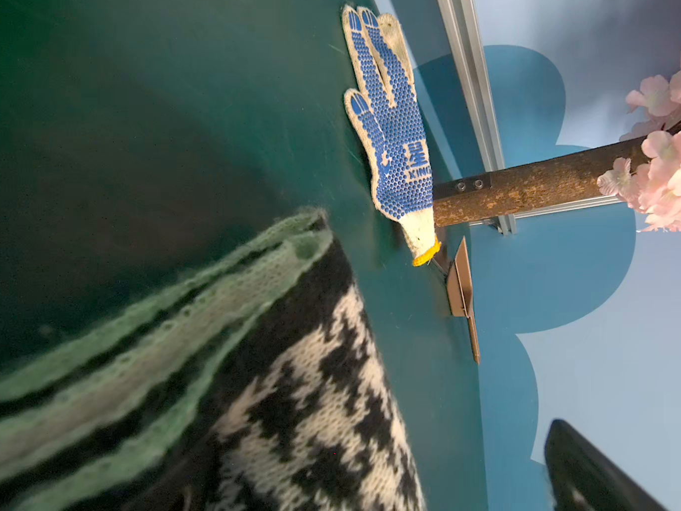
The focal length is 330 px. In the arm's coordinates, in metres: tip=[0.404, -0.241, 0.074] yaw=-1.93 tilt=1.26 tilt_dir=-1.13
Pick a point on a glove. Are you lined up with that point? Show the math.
Glove: at (382, 105)
Where the gripper would land if lowered straight down: (378, 421)
Gap right in the image ≈ 0.118 m
Gap up in the image ≈ 0.187 m
Image right, in the arm's axes = (cos(yaw), sin(yaw)) = (cos(-1.93), sin(-1.93)) = (-0.352, -0.936)
Image up, in the arm's axes = (-sin(yaw), cos(yaw)) = (0.936, -0.352)
Move = gap right × image right + gap up × image up = 0.118 × (-0.352, -0.936) + 0.187 × (0.936, -0.352) = (0.133, -0.176) m
Goal = tip + move = (0.404, -0.241) + (0.133, -0.176) = (0.537, -0.417) m
Length of the move = √(0.133² + (-0.176)²) = 0.221 m
Lined up (within 0.02 m)? 0.221 ≥ 0.02, so no
